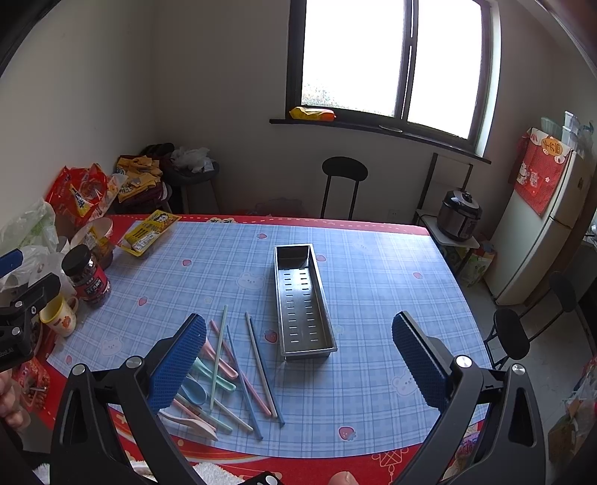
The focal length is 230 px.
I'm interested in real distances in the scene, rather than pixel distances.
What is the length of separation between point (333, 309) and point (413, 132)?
54.70 inches

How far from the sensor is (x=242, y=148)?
1256 millimetres

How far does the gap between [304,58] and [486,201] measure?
1.72 meters

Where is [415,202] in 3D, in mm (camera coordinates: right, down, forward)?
(852, -327, 1480)

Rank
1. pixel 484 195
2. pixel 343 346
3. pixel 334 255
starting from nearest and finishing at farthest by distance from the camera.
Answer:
1. pixel 343 346
2. pixel 334 255
3. pixel 484 195

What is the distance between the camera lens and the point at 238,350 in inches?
15.46

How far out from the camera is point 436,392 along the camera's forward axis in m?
0.06

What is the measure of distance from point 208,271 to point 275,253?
0.18m

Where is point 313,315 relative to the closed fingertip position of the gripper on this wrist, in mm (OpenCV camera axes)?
(33, 103, 333)

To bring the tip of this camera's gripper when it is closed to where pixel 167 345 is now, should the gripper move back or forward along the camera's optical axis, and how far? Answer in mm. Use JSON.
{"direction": "back", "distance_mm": 48}

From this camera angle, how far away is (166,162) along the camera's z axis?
3.351ft

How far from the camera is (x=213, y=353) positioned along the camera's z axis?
0.38 metres

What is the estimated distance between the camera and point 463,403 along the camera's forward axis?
4.3cm

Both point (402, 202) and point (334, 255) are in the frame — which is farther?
point (402, 202)

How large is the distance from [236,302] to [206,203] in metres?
1.12

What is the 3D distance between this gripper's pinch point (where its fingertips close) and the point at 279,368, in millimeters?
302

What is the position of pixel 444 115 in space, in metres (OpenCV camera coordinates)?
(1.041, -0.933, 1.169)

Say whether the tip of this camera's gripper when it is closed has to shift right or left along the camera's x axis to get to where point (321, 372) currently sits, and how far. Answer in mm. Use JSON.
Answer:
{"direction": "right", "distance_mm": 43}

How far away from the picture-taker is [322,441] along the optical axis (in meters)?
0.27

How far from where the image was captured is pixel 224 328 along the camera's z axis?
0.43 metres

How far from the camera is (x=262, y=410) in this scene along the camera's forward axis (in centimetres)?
30.7

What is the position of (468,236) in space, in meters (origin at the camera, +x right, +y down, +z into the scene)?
(1.083, -0.072, 1.158)

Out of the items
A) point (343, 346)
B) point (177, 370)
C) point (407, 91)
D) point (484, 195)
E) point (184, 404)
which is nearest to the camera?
point (177, 370)

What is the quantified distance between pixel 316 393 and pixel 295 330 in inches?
5.32

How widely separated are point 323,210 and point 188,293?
965 mm

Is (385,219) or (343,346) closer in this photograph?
(343,346)

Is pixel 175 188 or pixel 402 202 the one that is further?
pixel 402 202
